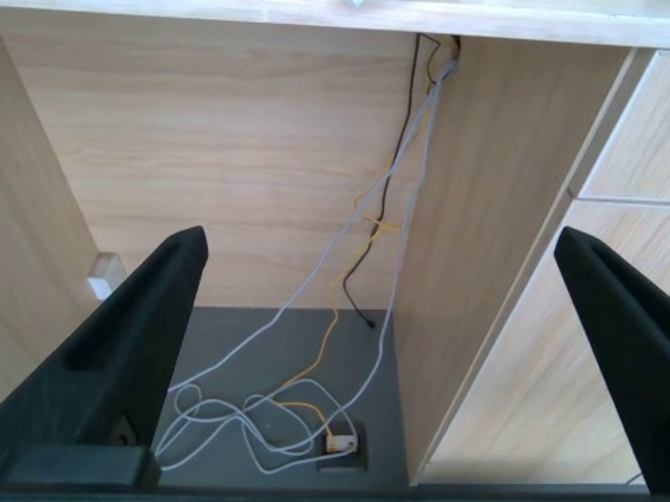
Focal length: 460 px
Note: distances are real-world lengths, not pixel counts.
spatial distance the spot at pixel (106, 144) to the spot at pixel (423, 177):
25 inches.
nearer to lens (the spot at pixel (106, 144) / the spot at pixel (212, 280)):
The spot at pixel (106, 144).
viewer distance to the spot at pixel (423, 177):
38 inches.
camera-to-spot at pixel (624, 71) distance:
14 inches.
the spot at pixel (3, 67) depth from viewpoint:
33 inches.
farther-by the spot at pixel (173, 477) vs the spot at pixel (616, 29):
28 inches.
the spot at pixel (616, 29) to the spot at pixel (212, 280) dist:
42 inches.
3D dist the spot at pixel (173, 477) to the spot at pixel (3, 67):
33 inches.
